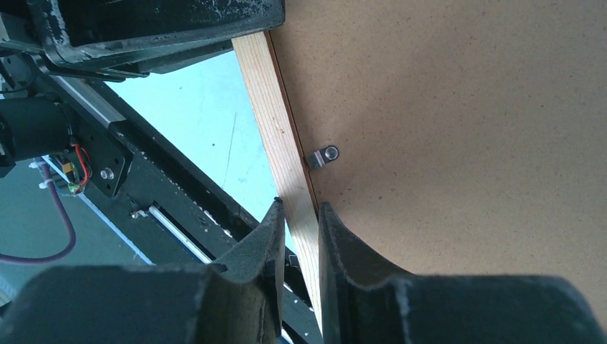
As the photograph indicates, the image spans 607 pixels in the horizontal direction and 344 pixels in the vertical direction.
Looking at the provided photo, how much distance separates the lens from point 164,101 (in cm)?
29.3

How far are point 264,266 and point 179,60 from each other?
0.121 meters

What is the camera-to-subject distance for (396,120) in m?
0.139

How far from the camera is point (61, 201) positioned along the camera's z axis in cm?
41.0

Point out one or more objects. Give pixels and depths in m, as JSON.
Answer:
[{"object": "panel", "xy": [444, 129], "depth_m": 0.145}, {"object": "small metal turn clip", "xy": [326, 154], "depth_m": 0.141}]

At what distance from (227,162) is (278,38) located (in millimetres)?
172

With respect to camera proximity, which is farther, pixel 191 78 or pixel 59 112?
pixel 59 112

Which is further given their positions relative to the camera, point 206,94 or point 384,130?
point 206,94

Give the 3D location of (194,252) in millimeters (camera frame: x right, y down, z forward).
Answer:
(-122, 88, 337)

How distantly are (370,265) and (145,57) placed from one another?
0.120 meters

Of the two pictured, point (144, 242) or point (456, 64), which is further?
point (144, 242)

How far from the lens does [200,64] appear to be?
26.5 cm

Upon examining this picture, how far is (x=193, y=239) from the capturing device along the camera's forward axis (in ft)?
1.099

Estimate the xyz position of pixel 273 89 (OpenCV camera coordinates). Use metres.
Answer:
(-0.014, -0.034, 0.128)

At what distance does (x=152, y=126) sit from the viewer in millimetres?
313

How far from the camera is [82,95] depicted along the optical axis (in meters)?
0.335

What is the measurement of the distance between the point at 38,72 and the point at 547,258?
49.3 centimetres

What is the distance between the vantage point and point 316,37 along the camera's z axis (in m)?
0.131
